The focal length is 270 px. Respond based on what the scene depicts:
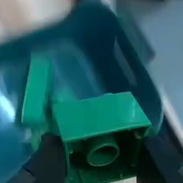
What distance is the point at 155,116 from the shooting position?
0.249 m

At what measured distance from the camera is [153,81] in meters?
0.253

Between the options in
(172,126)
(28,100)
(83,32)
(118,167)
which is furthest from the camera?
(172,126)

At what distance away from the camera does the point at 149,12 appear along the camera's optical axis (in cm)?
151.6

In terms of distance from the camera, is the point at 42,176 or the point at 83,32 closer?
the point at 42,176

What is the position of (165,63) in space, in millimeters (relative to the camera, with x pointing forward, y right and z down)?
(1496, 390, -147)

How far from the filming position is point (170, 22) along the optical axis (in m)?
1.557

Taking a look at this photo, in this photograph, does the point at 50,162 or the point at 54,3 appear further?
the point at 54,3

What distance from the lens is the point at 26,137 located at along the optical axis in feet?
0.833

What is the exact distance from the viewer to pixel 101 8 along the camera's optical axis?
0.833 feet

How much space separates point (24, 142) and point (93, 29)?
132mm

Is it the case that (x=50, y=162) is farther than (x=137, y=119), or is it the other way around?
(x=137, y=119)

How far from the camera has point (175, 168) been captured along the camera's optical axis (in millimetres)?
75

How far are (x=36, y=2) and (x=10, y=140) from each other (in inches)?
6.35

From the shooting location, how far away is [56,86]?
28.1 cm

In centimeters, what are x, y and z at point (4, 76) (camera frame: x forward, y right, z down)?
(26.5, -8.9, -1.6)

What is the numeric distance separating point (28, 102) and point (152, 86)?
0.114 m

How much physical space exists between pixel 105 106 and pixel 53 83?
7.00 inches

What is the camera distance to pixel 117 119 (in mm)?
99

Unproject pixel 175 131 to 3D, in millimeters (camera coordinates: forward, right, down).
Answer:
(316, 94, 45)

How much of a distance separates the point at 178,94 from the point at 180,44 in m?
0.284

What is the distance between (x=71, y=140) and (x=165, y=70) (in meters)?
1.456

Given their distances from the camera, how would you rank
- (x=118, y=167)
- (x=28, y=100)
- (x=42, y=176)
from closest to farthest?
(x=42, y=176), (x=118, y=167), (x=28, y=100)
